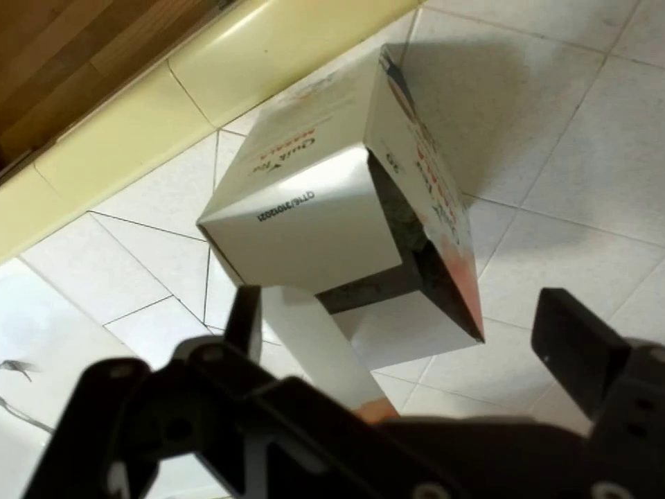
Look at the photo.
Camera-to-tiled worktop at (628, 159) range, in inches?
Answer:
13.0
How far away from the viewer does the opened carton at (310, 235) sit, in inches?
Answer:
9.2
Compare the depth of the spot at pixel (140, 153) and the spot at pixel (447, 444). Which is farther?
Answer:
spot at pixel (140, 153)
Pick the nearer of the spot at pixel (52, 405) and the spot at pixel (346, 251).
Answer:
spot at pixel (346, 251)
